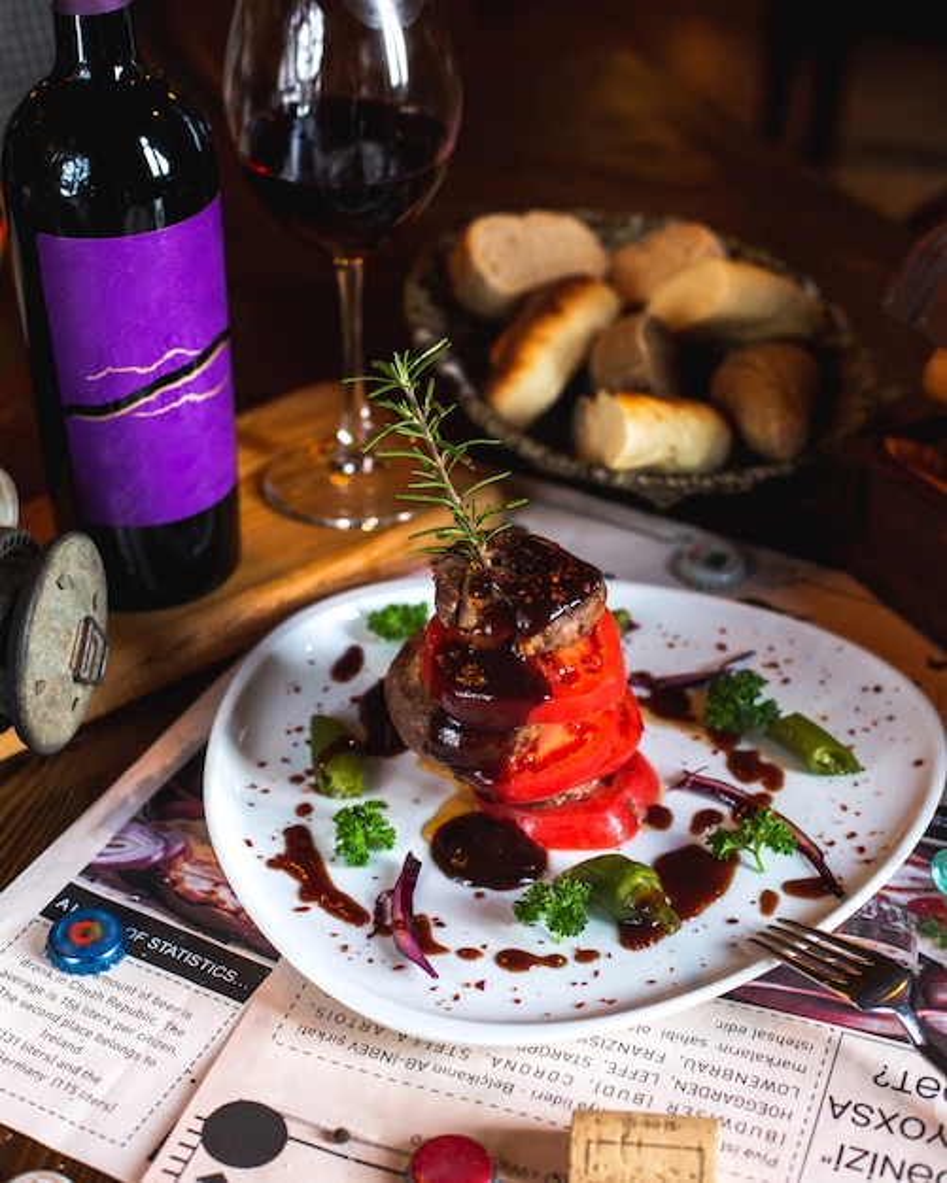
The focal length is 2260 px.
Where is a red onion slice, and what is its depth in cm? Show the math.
Pixel: (749, 809)
Opposite edges: (685, 771), (843, 891)
Size in pixels = √((843 - 685)² + (891 - 771)²) = 198 px
Real size ≈ 7.4 cm
Distance = focal length · real size / size in pixels = 2260 · 7.4 / 198 = 84.5 cm
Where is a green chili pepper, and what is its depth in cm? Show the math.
Pixel: (626, 891)
Opposite edges: (579, 862), (679, 921)
Size in pixels = √((679 - 579)² + (921 - 862)²) = 116 px
Real size ≈ 4.0 cm
Distance = focal length · real size / size in pixels = 2260 · 4.0 / 116 = 77.9 cm
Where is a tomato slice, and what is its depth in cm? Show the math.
Pixel: (524, 677)
Opposite edges: (422, 679), (624, 675)
Size in pixels = √((624 - 422)² + (679 - 675)²) = 202 px
Real size ≈ 7.0 cm
Distance = focal length · real size / size in pixels = 2260 · 7.0 / 202 = 78.3 cm
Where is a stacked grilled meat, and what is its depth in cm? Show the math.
Pixel: (526, 696)
Opposite edges: (458, 552), (594, 847)
Size in pixels = √((594 - 458)² + (847 - 552)²) = 325 px
Real size ≈ 11.4 cm
Distance = focal length · real size / size in pixels = 2260 · 11.4 / 325 = 79.3 cm
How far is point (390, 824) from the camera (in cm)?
82.7
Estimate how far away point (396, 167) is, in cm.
94.2
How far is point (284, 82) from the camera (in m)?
0.935
